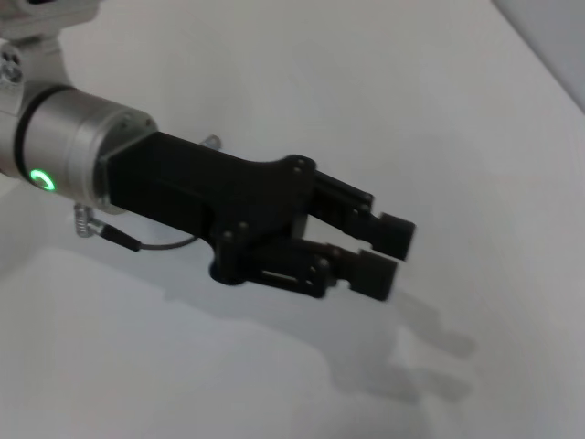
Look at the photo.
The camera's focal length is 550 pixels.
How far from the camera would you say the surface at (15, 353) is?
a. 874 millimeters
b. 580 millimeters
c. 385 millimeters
c. 385 millimeters
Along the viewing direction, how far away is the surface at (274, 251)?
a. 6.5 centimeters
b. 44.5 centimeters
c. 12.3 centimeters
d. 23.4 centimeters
d. 23.4 centimeters
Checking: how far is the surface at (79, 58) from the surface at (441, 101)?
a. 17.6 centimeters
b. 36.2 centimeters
b. 36.2 centimeters
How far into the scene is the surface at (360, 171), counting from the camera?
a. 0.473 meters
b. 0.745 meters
a. 0.473 meters
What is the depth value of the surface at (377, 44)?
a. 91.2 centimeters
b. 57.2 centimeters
b. 57.2 centimeters
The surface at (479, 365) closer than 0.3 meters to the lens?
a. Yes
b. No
b. No
